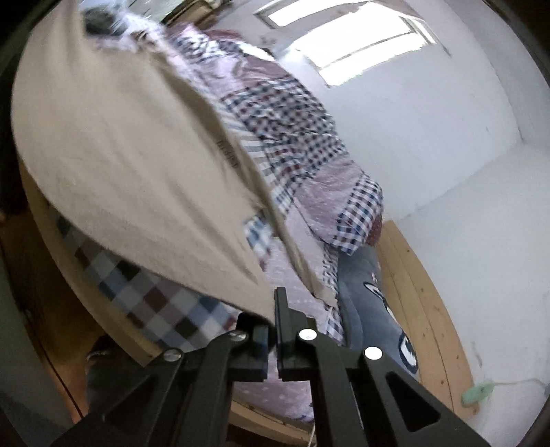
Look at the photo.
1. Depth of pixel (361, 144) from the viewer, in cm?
roughly 133.1 centimetres
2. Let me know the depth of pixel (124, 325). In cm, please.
roughly 19.6 centimetres
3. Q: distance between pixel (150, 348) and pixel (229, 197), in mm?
roughly 312 millimetres
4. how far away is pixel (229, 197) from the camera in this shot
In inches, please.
roughly 16.5 inches
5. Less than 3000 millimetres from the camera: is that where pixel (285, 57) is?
yes
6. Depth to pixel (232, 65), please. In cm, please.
roughly 77.0 centimetres
